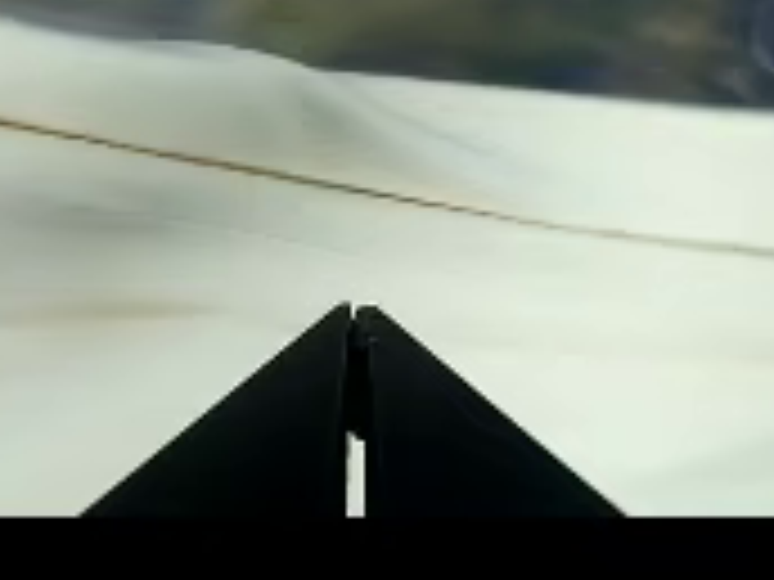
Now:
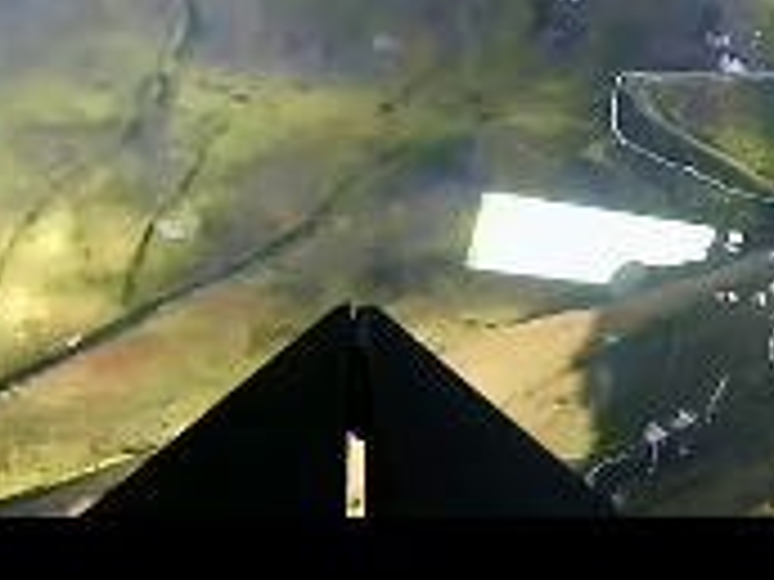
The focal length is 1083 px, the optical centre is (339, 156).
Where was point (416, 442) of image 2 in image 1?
on the gripper
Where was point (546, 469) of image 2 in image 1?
on the gripper
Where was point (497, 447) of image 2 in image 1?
on the gripper
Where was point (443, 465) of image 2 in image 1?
on the gripper
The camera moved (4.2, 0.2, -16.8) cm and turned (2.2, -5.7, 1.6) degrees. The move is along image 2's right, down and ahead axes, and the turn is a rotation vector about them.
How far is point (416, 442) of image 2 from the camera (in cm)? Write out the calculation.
Same point in image 1: it moves with the camera, so can't triangulate
Depth ≈ 11.9 cm
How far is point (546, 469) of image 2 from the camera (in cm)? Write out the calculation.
Same point in image 1: it moves with the camera, so can't triangulate
Depth ≈ 11.0 cm
